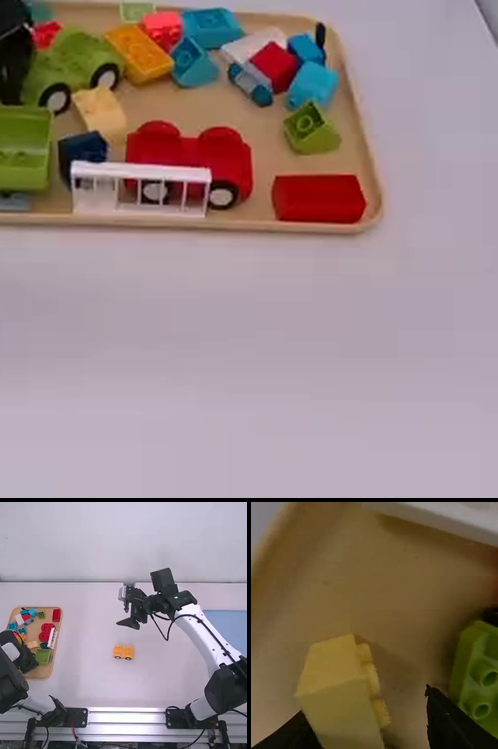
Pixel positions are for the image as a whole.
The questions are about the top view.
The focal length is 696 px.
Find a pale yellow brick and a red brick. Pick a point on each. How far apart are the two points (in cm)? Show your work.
Pale yellow brick: pixel (99, 112), depth ≈ 53.8 cm
Red brick: pixel (316, 197), depth ≈ 51.1 cm
Difference in the image plane ≈ 17.9 cm
Depth difference = 53.8 − 51.1 = 2.7 cm
Distance = √(difference in the image plane² + depth difference²) = √(17.9² + 2.7²) = 18.1 cm
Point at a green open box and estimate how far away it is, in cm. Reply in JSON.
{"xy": [0, 149], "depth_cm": 49.7}
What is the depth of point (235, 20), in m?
0.628
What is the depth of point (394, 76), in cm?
64.8
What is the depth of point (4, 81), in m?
0.512
